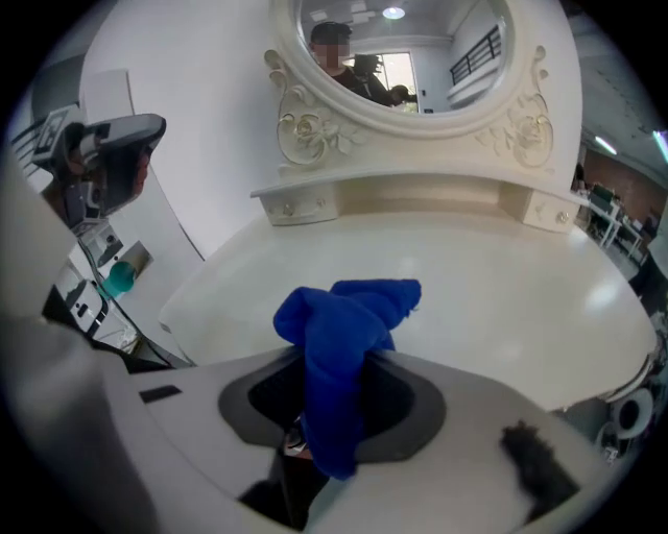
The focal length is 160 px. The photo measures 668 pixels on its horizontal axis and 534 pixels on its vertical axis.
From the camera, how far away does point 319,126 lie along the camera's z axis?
0.273 metres

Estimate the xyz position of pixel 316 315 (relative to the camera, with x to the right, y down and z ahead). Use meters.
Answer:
(-0.012, 0.029, 0.093)

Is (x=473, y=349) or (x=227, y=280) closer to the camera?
(x=473, y=349)

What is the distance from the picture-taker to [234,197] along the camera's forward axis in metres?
0.506

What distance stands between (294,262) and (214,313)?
0.139m

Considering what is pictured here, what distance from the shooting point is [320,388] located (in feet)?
0.251

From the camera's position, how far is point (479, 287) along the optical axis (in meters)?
0.136

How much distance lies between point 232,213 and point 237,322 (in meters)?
0.576

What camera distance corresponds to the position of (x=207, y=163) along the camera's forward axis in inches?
16.70

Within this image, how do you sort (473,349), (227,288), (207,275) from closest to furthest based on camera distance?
(473,349) < (227,288) < (207,275)

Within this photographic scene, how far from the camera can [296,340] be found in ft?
0.318

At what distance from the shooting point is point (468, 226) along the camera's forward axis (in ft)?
0.716

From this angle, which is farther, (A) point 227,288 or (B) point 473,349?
(A) point 227,288

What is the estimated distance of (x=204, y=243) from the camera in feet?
2.476

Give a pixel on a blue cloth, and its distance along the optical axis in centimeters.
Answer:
[344,333], 8.5 centimeters

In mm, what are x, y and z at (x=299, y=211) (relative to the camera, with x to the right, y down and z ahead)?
(-75, -117, 306)

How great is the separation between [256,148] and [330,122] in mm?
250

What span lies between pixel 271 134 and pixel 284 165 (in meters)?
0.109
